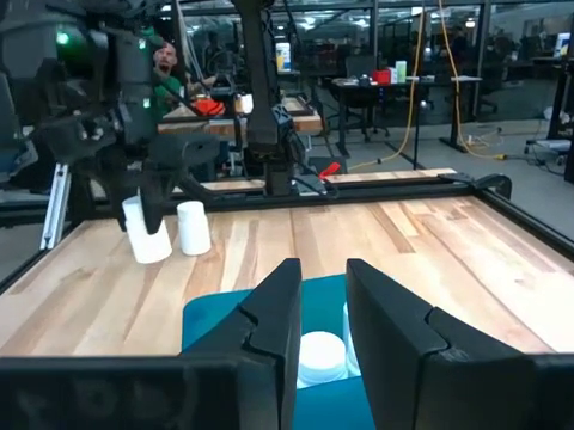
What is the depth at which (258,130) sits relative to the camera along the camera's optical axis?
2.145 ft

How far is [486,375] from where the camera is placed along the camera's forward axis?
1.82 inches

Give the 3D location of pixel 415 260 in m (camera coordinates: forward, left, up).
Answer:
(0.520, -0.173, -0.062)

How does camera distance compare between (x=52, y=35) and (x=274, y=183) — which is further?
(x=274, y=183)

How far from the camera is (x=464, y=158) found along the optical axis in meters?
4.02

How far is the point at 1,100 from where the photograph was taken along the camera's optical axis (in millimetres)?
3061

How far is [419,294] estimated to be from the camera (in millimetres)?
449

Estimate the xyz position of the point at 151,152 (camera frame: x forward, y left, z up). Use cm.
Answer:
(41.4, 14.4, 6.7)

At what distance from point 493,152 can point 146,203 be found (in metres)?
4.29

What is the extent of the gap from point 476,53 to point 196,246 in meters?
4.80

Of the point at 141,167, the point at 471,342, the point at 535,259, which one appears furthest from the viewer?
the point at 535,259

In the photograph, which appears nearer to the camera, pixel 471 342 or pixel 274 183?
pixel 471 342

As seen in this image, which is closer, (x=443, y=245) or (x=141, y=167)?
(x=141, y=167)

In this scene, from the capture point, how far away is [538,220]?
57.9 cm

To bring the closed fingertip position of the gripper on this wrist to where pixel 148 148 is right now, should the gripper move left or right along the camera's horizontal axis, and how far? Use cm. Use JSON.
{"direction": "left", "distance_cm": 15.8}

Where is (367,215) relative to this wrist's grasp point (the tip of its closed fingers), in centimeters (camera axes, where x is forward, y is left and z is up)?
(56.1, -12.7, 1.7)

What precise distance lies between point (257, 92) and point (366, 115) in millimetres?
3816

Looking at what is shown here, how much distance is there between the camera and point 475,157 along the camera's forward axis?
4.00 metres

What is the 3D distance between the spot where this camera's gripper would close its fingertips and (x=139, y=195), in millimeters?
370

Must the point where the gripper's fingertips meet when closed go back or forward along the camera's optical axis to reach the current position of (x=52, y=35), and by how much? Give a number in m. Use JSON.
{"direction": "forward", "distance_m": 0.227}

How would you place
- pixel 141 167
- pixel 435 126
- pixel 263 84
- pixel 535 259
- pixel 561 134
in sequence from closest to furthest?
pixel 141 167
pixel 535 259
pixel 263 84
pixel 561 134
pixel 435 126

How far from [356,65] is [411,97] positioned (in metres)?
0.62

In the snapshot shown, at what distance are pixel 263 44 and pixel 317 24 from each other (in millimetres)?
4170

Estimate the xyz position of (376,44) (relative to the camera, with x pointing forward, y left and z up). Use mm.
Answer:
(4249, -982, 1882)

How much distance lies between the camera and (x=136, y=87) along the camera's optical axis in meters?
0.40

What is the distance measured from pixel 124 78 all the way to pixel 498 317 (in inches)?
17.88

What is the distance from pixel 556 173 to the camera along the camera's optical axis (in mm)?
3461
